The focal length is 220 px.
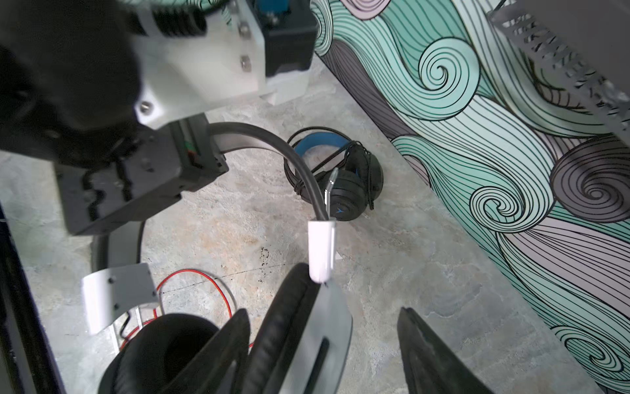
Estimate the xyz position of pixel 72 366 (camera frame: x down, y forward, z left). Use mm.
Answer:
(212, 291, 330)

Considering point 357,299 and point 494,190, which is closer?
point 357,299

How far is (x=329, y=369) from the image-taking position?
117 mm

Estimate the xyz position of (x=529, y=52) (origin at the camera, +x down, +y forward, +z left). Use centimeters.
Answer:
(-14.6, 24.3, -22.6)

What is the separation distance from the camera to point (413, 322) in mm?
82

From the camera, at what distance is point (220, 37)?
100mm

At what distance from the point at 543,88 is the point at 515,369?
490 millimetres

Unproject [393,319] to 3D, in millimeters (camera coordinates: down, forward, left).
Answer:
(221, 416, -130)

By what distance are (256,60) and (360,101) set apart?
0.60 metres

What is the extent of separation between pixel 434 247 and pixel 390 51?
442 mm

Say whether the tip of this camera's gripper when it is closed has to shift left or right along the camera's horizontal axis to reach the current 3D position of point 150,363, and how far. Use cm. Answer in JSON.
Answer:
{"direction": "left", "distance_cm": 9.5}

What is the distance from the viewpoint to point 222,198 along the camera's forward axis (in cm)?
43.0

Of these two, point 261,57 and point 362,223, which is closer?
point 261,57

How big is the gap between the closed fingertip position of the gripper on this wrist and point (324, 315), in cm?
3.3

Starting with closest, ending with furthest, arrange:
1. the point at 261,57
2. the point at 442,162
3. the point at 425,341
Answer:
the point at 425,341, the point at 261,57, the point at 442,162

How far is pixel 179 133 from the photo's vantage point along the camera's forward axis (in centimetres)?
10.9

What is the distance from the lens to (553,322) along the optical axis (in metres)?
0.49

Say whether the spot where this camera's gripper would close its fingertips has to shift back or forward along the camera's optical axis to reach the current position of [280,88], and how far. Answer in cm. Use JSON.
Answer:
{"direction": "forward", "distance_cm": 3.1}

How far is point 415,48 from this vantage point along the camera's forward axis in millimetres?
485

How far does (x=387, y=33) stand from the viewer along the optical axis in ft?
1.69

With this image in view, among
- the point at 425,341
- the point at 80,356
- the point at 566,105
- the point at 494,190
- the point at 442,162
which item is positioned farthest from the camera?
the point at 442,162

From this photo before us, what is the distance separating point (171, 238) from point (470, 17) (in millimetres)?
634

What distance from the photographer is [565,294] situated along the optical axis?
1.499 feet

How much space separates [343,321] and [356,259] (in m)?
0.32

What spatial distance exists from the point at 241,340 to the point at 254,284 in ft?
1.08

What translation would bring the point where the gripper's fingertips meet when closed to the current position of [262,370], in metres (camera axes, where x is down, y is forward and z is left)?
(0.026, 0.008, 0.027)

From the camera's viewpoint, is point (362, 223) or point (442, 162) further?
point (442, 162)
